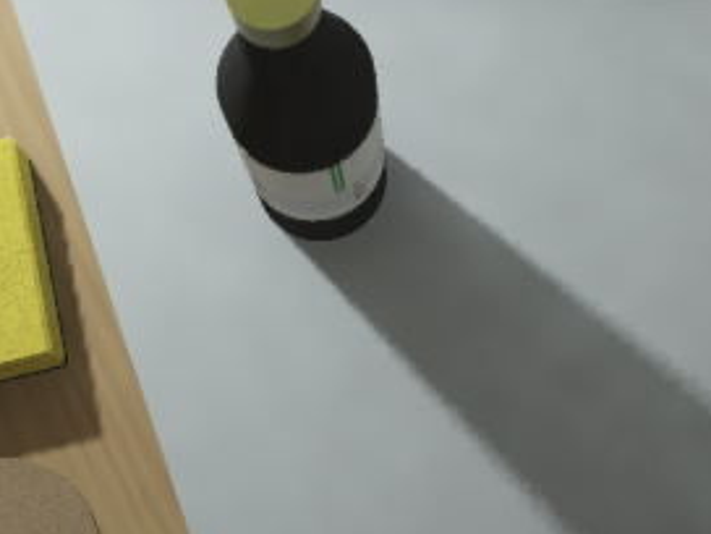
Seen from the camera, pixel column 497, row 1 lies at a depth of 28.7 inches.
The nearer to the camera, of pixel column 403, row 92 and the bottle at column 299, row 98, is the bottle at column 299, row 98.
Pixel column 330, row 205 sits 25.5 inches from the camera.
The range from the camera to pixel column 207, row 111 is 28.5 inches.
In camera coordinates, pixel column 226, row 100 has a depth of 22.5 inches.
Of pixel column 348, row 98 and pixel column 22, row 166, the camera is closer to pixel column 348, row 98.
